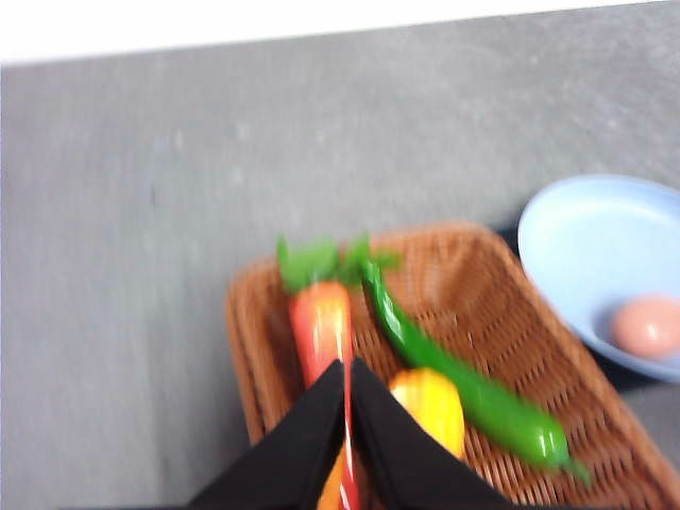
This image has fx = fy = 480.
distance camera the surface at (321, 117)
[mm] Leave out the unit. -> 549
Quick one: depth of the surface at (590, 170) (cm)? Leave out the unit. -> 51.4
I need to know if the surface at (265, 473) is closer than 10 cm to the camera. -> Yes
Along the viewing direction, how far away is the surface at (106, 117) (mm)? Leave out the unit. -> 525
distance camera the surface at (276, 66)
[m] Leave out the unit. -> 0.618
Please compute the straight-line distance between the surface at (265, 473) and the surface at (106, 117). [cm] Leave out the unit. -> 54.8
